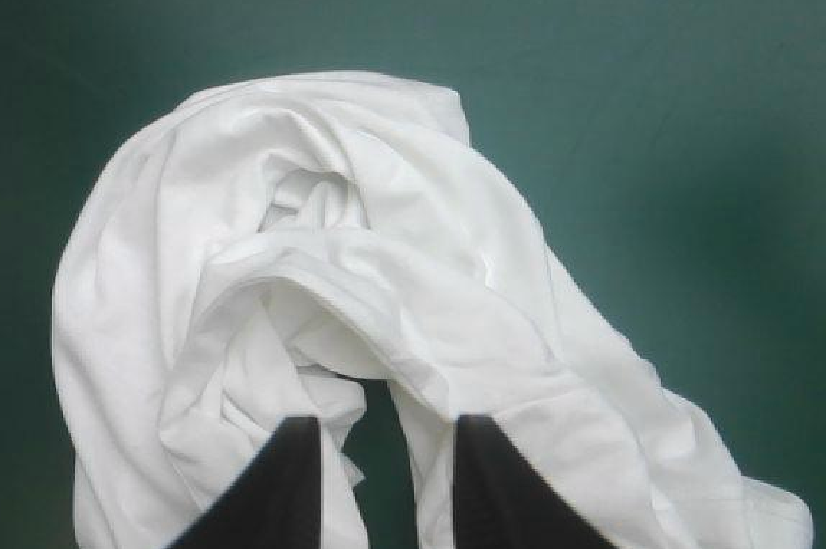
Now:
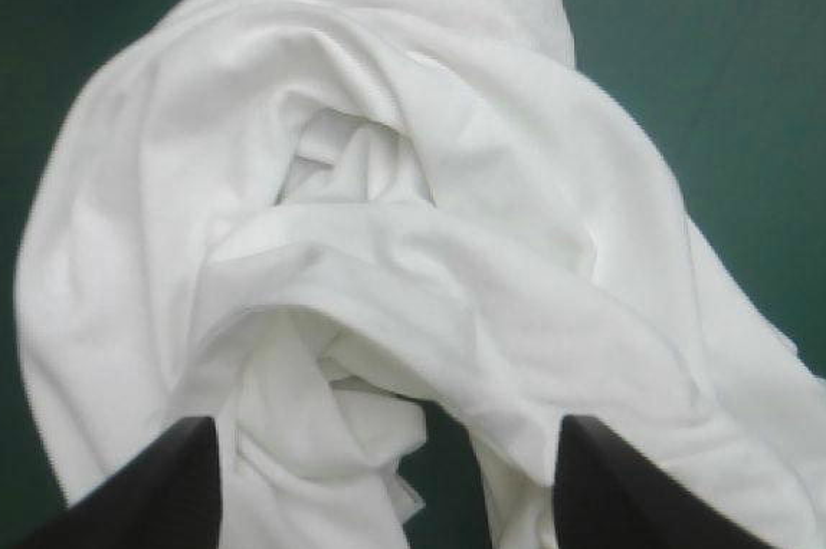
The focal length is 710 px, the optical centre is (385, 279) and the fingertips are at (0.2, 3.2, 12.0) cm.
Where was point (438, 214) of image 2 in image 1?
[374, 235]
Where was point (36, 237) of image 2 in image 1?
[72, 257]
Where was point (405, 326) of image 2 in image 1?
[351, 297]
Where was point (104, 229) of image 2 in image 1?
[124, 253]
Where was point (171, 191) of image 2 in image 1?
[180, 222]
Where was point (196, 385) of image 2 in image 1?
[196, 352]
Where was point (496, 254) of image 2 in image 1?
[414, 261]
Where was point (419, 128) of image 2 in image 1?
[362, 177]
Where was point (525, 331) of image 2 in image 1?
[435, 313]
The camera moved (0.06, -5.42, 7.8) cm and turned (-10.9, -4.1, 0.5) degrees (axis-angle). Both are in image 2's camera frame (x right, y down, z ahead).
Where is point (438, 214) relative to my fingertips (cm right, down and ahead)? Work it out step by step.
Match in image 1: (374, 235)
Lens distortion: small
Without the rotation = (374, 235) rotated by (10.9, 4.1, -0.5) degrees = (424, 96)
Disparity in y = 96 - 214 = -118 px
Pixels from centre = 96 - 279 = -183 px
Depth = (focal length × move down - pixels from centre × move ahead) / disparity = (710 × (-5.42) - (-183) × 7.8) / (-118) = (-3848.2 - (-1427.4)) / (-118) = -2420.8 / (-118) = 20.5 cm
Right of the camera = (x - centre x) × depth / focal length = (438 - 385) × 20.5 / 710 = 1.5 cm
Down from the camera = (y - centre y) × depth / focal length = (214 - 279) × 20.5 / 710 = -1.9 cm
Offset = (right, down, depth) - fingertips = (1.5, -1.9, 20.5) - (0.2, 3.2, 12.0) = (1.3, -5.1, 8.5) cm
Between the fingers? no
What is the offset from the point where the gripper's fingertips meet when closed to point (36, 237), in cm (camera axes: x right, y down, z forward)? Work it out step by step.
Match in image 1: (72, 257)
Lens distortion: small
Without the rotation = (72, 257) rotated by (10.9, 4.1, -0.5) degrees = (124, 124)
Disparity in y = 124 - 237 = -113 px
Pixels from centre = 124 - 279 = -155 px
Depth = (focal length × move down - pixels from centre × move ahead) / disparity = (710 × (-5.42) - (-155) × 7.8) / (-113) = (-3848.2 - (-1209)) / (-113) = -2639.2 / (-113) = 23.4 cm
Right of the camera = (x - centre x) × depth / focal length = (36 - 385) × 23.4 / 710 = -11.5 cm
Down from the camera = (y - centre y) × depth / focal length = (237 - 279) × 23.4 / 710 = -1.4 cm
Offset = (right, down, depth) - fingertips = (-11.5, -1.4, 23.4) - (0.2, 3.2, 12.0) = (-11.7, -4.6, 11.4) cm
Between the fingers? no
